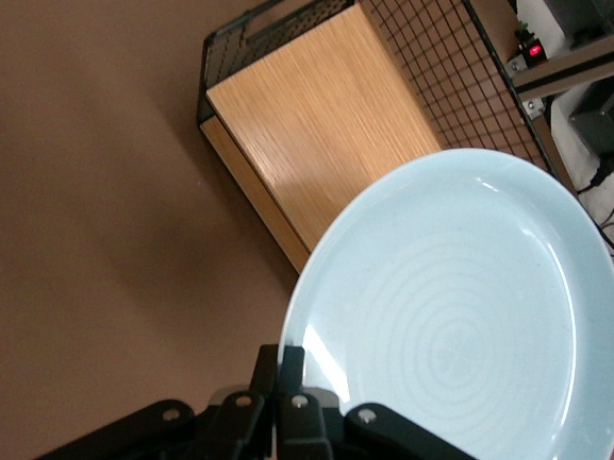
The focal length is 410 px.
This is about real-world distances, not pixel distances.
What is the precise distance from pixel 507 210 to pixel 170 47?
39.7 centimetres

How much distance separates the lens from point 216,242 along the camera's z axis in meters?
0.47

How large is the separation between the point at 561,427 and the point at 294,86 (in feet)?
0.92

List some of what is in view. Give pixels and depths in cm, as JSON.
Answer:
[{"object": "plate", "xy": [467, 328], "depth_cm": 19.7}]

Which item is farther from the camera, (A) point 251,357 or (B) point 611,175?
(B) point 611,175

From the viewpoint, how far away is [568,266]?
0.678ft

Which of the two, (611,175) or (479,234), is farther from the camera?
(611,175)

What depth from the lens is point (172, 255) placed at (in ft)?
1.50

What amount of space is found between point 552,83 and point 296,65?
36.4cm

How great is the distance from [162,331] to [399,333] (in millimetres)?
343

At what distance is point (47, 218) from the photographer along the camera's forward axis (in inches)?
16.56

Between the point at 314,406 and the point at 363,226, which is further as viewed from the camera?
the point at 363,226

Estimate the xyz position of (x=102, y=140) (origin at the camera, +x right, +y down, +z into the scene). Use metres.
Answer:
(-0.215, -0.094, 0.431)

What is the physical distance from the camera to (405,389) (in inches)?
7.45

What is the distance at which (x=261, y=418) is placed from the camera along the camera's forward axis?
0.382ft

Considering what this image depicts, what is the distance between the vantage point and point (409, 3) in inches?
20.30

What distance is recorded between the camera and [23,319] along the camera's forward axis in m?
0.42

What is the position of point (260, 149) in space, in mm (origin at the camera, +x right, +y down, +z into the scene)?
(-36, -62, 317)
